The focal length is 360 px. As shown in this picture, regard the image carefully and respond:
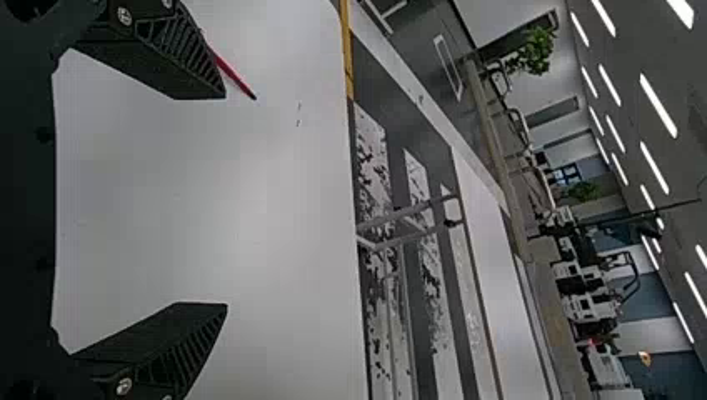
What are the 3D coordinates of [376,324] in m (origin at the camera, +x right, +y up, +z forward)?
(0.088, -0.658, 1.889)

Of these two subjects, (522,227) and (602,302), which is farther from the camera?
(602,302)

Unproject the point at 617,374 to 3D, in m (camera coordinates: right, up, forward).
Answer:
(4.921, -3.352, 6.831)

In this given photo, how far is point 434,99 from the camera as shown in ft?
14.82

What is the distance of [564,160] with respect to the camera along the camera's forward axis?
8904 mm

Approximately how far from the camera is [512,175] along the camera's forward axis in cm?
673.3

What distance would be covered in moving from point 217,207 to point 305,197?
0.16m

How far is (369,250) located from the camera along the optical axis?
1975mm

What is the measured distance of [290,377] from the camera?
396mm

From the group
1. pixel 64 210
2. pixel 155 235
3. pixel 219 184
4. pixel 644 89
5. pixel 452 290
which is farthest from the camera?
pixel 644 89

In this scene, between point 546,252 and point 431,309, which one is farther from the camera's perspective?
point 546,252

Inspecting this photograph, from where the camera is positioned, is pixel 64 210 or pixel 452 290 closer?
pixel 64 210

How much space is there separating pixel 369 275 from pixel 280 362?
5.276 feet

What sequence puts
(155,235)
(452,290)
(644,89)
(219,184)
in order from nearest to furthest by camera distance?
(155,235), (219,184), (452,290), (644,89)

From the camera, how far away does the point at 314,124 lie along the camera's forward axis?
2.023ft

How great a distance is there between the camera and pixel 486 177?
5628mm

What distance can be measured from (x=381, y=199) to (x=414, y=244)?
0.47 m

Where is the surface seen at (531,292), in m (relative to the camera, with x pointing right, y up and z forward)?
(2.736, -1.501, 5.738)

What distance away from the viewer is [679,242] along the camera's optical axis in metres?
7.02

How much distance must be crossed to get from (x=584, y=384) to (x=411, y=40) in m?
5.76

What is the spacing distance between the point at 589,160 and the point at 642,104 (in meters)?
3.12

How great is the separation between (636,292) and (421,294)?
8741 mm

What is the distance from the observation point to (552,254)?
5920 millimetres
